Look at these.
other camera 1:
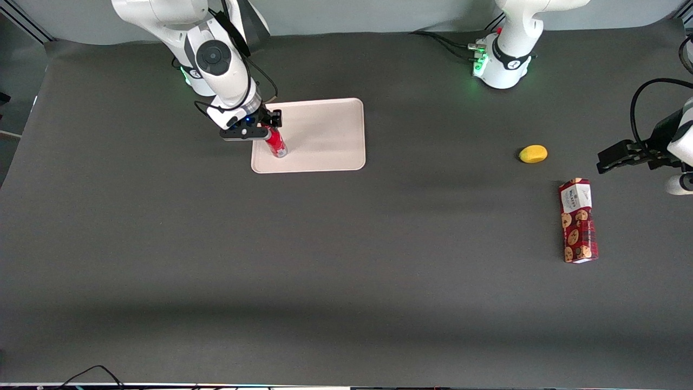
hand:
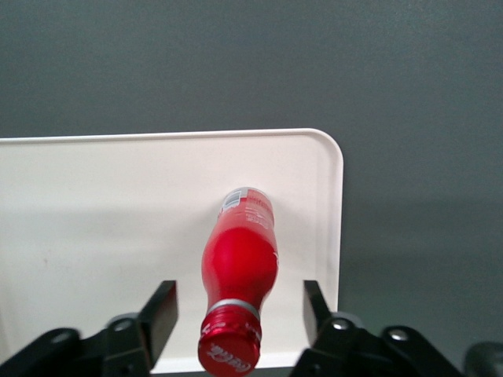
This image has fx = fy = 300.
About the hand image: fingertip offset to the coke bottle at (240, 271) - right: 0.2 centimeters, then up: 1.1 centimeters, then forward: 0.1 centimeters
